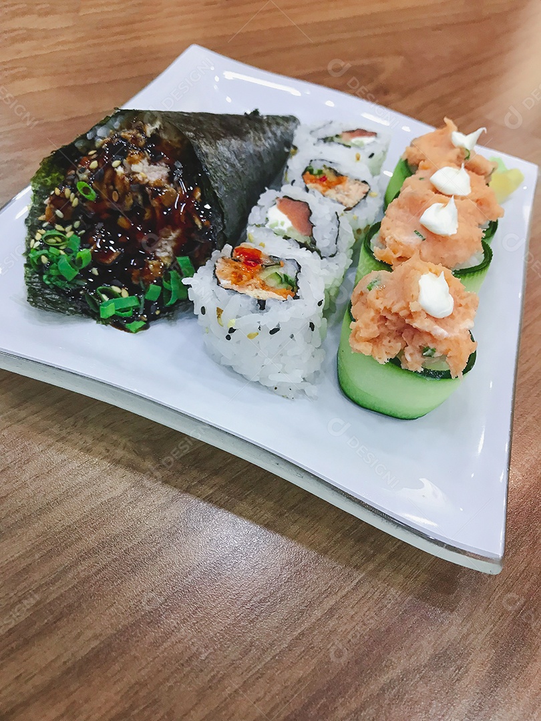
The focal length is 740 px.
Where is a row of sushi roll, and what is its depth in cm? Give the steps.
Position in the image: (422, 278)
Edges: (387, 414), (459, 131)
Span in the image = √((459 − 387)² + (414 − 131)²) = 292 px
True span ≈ 10.1 cm
Depth = focal length × true span ÷ span in the image = 740 × 10.1 ÷ 292 = 25.6 cm
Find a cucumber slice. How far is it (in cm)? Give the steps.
Position in the image: (391, 383)
Edges: (337, 366), (445, 398)
Span in the image = √((445 − 337)² + (398 − 366)²) = 113 px
True span ≈ 3.8 cm
Depth = focal length × true span ÷ span in the image = 740 × 3.8 ÷ 113 = 24.9 cm
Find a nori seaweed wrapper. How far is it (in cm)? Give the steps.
Position in the image: (202, 155)
Edges: (29, 288), (293, 117)
Span in the image = √((293 − 29)² + (288 − 117)²) = 315 px
True span ≈ 11.9 cm
Depth = focal length × true span ÷ span in the image = 740 × 11.9 ÷ 315 = 28.0 cm
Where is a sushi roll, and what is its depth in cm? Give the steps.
Position in the image: (144, 209)
Edges: (27, 292), (289, 117)
Span in the image = √((289 − 27)² + (292 − 117)²) = 315 px
True span ≈ 11.7 cm
Depth = focal length × true span ÷ span in the image = 740 × 11.7 ÷ 315 = 27.5 cm
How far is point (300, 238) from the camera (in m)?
0.293
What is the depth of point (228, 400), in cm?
25.3
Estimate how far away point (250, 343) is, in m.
0.262
